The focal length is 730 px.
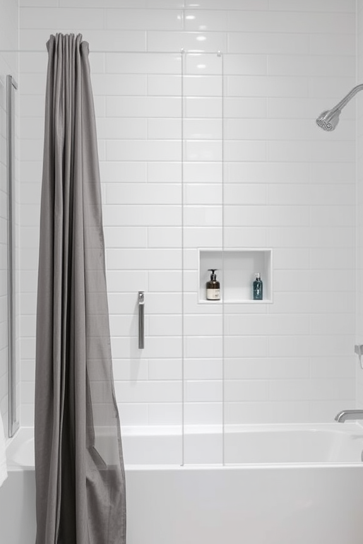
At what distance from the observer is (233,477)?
8.94 feet

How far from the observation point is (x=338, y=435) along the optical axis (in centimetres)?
283

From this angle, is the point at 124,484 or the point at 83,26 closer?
the point at 124,484

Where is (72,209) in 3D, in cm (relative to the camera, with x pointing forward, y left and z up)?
(267, 39, 23)

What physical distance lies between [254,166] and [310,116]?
11.9 inches

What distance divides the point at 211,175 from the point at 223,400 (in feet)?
2.73

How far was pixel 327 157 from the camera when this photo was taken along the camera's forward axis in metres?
2.80

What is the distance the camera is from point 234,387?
271 centimetres

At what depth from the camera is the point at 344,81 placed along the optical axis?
2.84 m

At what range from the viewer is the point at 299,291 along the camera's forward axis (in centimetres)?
277

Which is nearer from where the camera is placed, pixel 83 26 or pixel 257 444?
pixel 257 444

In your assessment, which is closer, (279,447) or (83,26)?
(279,447)

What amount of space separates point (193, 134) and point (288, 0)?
3.47 feet

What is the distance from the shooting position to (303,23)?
3.22m

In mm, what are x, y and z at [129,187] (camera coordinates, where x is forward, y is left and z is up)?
(2739, 194, 314)

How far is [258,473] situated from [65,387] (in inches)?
31.5

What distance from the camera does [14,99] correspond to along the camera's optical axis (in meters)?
2.70

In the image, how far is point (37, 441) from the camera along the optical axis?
263cm

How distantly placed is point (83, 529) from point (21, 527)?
290 mm

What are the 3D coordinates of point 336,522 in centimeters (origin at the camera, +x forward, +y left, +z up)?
(275, -60, -97)

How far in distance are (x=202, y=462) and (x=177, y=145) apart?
1187 millimetres
